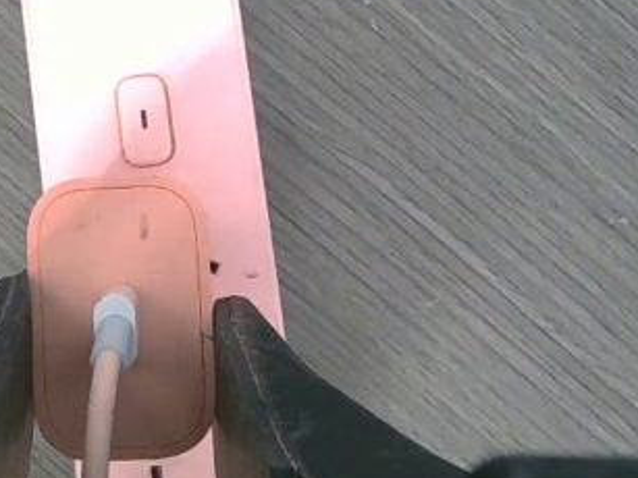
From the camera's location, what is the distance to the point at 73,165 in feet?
0.565

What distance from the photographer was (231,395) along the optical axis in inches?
4.58

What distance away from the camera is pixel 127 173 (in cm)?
17.4

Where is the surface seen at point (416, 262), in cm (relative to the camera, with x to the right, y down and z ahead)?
(2.1, 0.5, 21.5)

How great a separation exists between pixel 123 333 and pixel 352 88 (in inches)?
4.15

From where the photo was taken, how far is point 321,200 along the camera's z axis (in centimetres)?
21.1

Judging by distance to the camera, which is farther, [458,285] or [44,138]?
[458,285]

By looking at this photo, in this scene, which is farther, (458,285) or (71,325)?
(458,285)

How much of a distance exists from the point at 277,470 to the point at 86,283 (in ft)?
0.206

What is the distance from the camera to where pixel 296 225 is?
21.0 centimetres

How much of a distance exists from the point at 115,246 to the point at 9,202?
7.4 cm

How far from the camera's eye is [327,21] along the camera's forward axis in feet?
0.701

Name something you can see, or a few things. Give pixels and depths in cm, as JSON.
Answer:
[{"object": "pink power strip", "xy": [131, 21], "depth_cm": 17.4}, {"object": "plug", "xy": [121, 273], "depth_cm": 13.5}]

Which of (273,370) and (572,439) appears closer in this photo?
(273,370)

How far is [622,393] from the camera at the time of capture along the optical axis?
223 mm

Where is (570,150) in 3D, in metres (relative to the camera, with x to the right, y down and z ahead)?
(0.057, -0.021, 0.224)

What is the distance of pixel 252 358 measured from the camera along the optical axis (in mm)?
111
